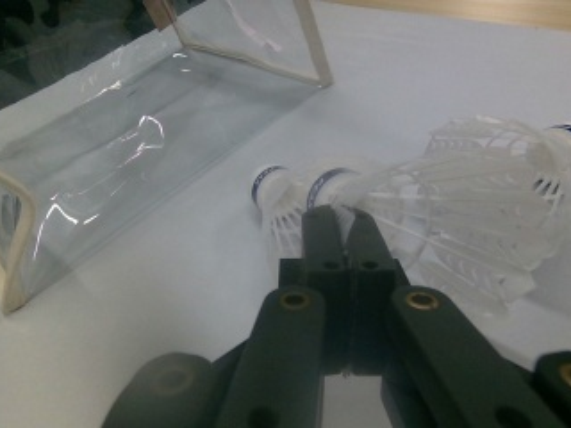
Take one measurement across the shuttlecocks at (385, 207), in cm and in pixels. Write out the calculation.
True size ≈ 13.0 cm
Opposite edges: (251, 197), (570, 221)
Size in the image = √((570 - 251)² + (221 - 197)²) = 320 px
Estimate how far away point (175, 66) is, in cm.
37.4
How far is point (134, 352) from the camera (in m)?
0.169
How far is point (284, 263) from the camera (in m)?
0.093
